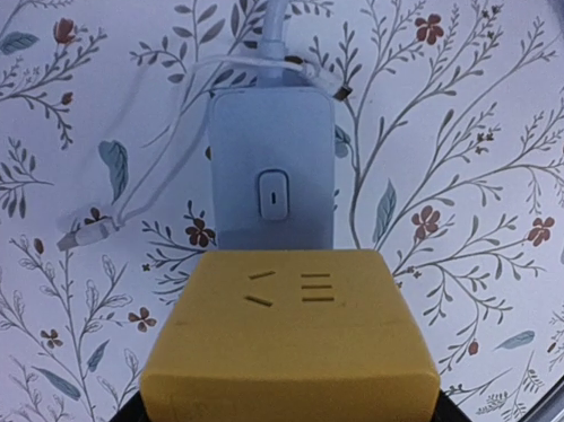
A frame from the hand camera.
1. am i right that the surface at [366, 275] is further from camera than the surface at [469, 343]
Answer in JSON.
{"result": false}
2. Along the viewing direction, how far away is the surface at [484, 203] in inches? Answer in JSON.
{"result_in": 6.7}
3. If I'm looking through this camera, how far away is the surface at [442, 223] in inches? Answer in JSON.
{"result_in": 6.8}
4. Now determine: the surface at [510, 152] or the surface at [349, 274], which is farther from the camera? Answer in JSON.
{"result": "surface at [510, 152]"}
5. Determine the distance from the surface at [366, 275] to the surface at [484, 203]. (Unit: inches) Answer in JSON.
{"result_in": 4.2}
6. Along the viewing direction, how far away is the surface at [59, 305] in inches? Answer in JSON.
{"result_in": 7.0}
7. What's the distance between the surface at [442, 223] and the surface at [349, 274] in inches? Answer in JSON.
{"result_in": 3.7}
